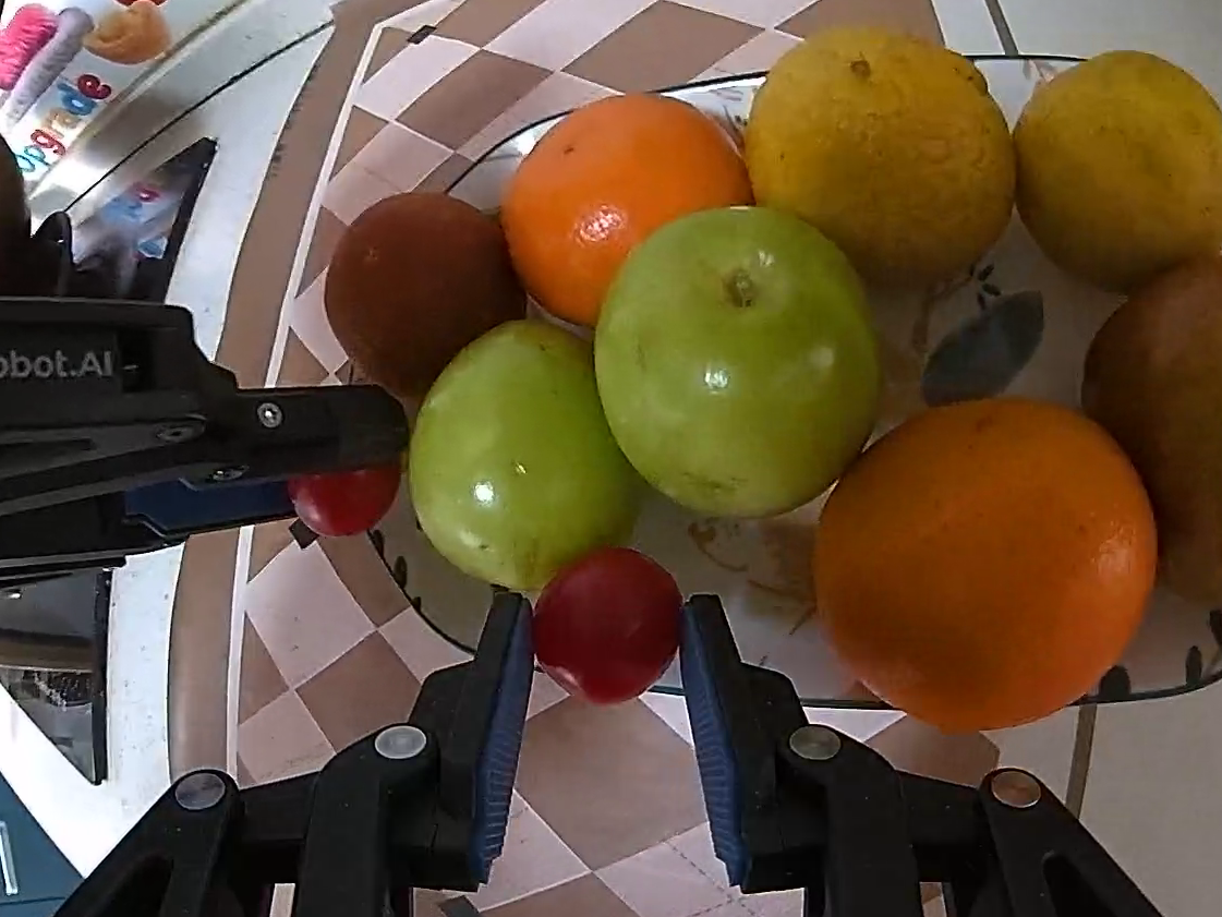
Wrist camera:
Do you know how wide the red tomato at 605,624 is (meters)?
approximately 0.028 meters
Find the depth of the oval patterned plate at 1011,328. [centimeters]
approximately 14.1 centimeters
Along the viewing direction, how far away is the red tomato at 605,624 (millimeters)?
approximately 116 millimeters
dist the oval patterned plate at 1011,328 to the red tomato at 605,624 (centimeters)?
approximately 11.8 centimeters
